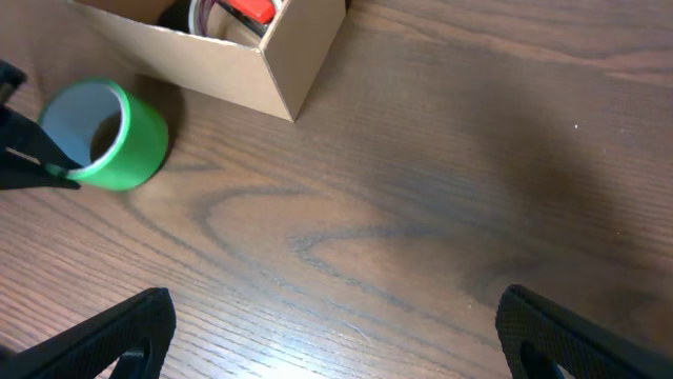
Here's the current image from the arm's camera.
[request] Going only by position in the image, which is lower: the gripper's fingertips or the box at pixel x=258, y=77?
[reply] The gripper's fingertips
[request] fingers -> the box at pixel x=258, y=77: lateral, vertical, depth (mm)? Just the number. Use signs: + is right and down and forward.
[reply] [-59, -40, 199]
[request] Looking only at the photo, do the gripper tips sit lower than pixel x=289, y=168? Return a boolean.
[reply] True
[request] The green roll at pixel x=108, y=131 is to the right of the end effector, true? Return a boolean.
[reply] False
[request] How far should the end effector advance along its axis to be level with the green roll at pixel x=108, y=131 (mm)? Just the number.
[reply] 239
